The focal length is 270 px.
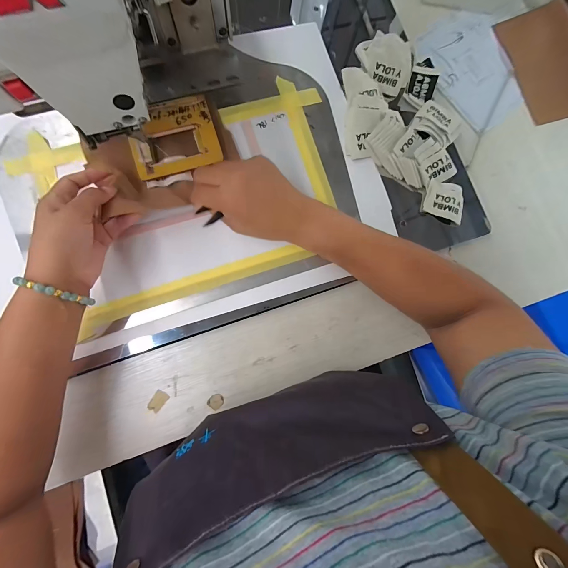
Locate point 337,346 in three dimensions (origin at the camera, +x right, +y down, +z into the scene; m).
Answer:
(0.071, 0.083, 0.357)

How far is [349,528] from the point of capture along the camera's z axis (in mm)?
163

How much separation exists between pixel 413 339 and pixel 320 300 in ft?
0.45

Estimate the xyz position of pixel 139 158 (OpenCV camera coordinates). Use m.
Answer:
(-0.178, -0.155, 0.331)

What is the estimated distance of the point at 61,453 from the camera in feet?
1.00

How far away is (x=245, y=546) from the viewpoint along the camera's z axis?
175mm

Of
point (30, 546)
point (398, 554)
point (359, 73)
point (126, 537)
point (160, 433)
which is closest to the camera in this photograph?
point (398, 554)

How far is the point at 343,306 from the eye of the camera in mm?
361

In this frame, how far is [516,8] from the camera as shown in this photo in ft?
1.48

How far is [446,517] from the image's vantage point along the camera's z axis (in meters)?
0.16

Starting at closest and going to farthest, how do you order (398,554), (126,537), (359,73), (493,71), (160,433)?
(398,554), (126,537), (160,433), (359,73), (493,71)

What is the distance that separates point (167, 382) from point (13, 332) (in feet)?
0.53

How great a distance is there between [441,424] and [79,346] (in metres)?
0.36

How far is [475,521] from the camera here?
15.3 cm

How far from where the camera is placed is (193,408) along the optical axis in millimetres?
332

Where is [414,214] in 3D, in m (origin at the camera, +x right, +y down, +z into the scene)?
(0.184, -0.097, 0.377)

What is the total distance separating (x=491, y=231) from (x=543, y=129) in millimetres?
208

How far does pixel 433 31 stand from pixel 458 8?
0.07 m

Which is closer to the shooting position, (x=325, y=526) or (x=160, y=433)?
(x=325, y=526)

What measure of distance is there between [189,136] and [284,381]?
1.112 feet

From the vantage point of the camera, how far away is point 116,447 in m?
0.32

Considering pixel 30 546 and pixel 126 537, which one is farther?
pixel 30 546

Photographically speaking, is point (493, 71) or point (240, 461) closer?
point (240, 461)
